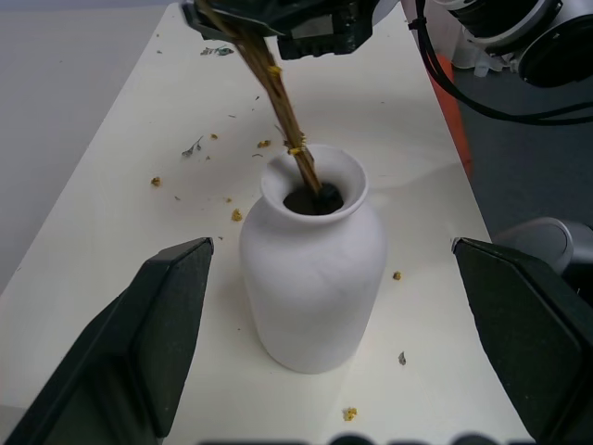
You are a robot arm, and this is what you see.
The camera depth at the brown stems at 283,111 is 0.13m.
The camera is separated from the point at 83,346 by 0.06m.
The distance from the camera to the point at 56,189 exceeds that to the point at 536,363 by 0.28m.
Straight-line distance, the brown stems at 283,111 to the point at 83,346: 0.10m.
The distance from the camera to the point at 423,172 is 0.34m.
The range from the camera to the point at 362,352 is 0.24m.
From the viewpoint of this photo, the point at 334,375 is 0.23m away.
